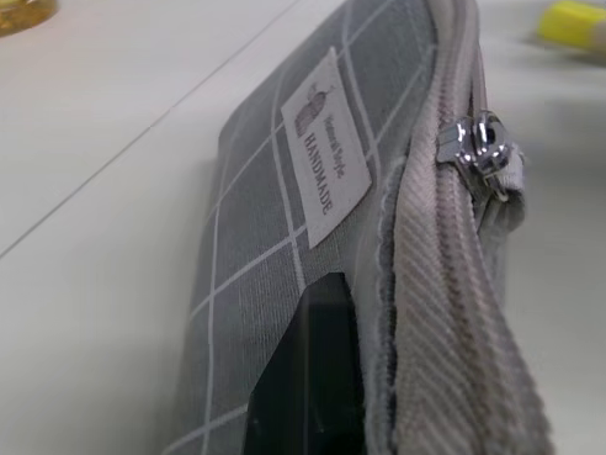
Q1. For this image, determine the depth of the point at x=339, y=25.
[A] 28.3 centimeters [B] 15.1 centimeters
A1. B

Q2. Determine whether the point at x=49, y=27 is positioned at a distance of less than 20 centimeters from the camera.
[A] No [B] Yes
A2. A

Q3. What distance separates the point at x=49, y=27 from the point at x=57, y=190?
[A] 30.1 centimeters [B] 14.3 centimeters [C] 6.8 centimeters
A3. A

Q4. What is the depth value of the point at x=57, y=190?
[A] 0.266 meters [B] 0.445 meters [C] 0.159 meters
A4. A

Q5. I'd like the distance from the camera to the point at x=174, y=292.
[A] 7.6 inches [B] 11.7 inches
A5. A

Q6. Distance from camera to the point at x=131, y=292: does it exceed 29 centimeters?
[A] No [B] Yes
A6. A

